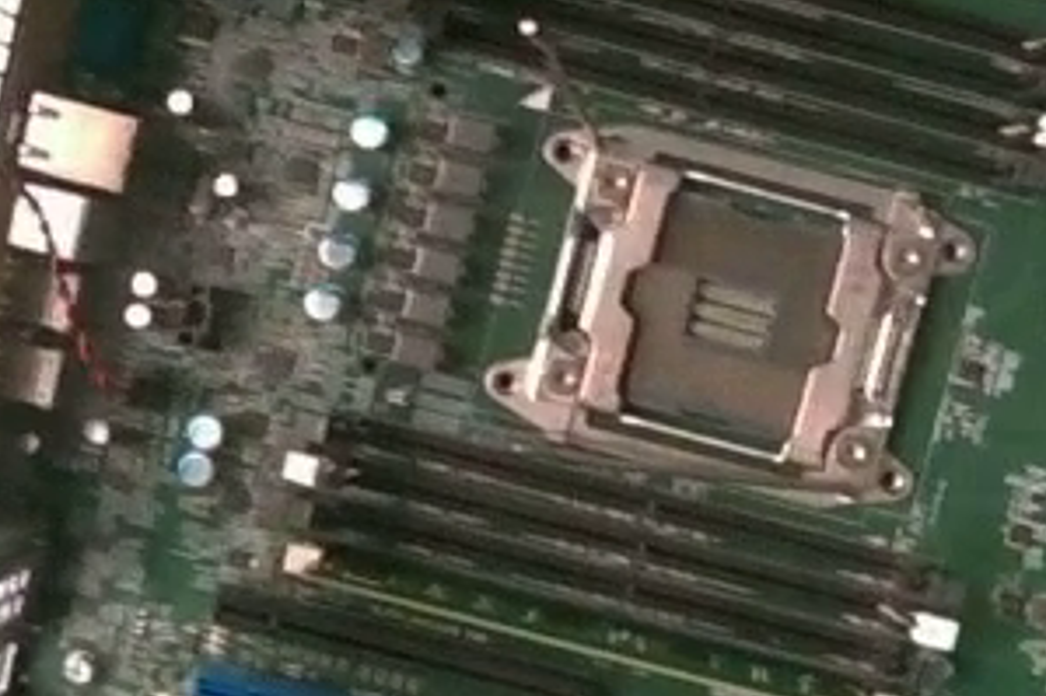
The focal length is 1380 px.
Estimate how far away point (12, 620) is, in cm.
31.9
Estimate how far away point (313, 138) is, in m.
0.327
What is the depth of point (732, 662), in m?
0.329
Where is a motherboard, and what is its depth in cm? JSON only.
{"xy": [620, 320], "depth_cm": 32.2}
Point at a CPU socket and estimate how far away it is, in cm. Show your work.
Location: (739, 295)
Opposite edges: (558, 275), (905, 358)
Size in the image = sqrt((905 - 558)^2 + (358 - 275)^2) = 357 px
Actual size: about 8.3 cm
Distance from the camera = focal length * actual size / size in the image = 1380 * 8.3 / 357 = 32.1 cm
